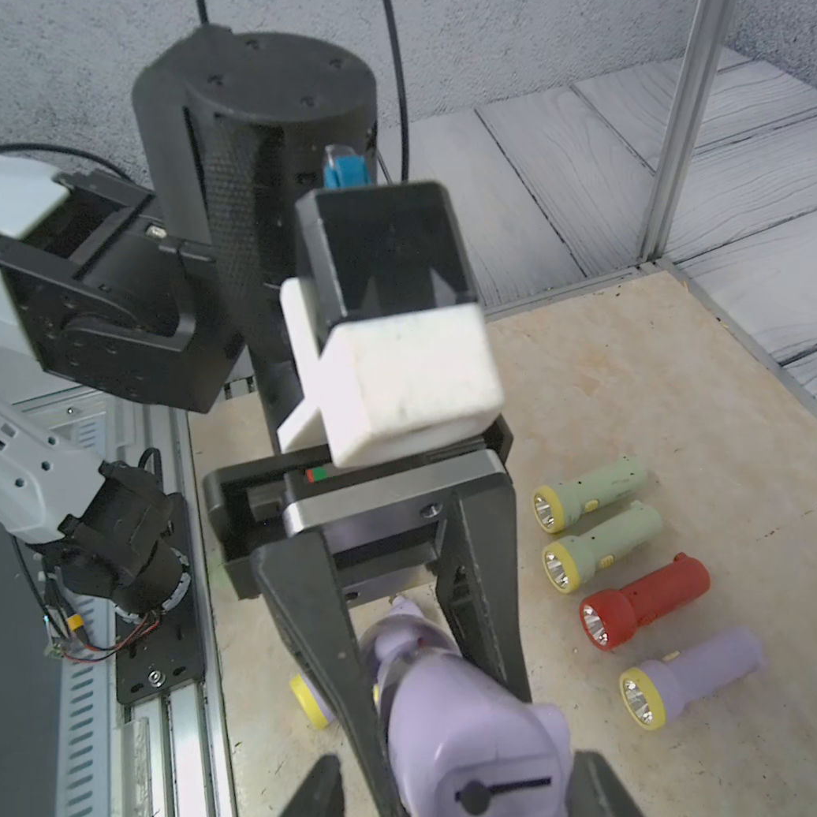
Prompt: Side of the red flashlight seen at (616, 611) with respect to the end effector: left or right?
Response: right

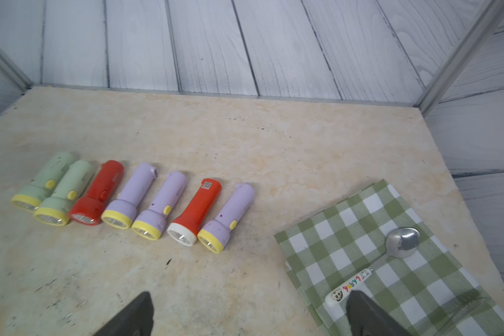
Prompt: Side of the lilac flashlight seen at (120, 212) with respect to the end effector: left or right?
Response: left

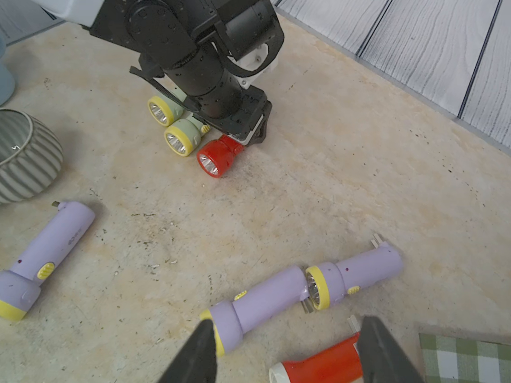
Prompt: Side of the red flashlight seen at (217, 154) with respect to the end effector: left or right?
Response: left

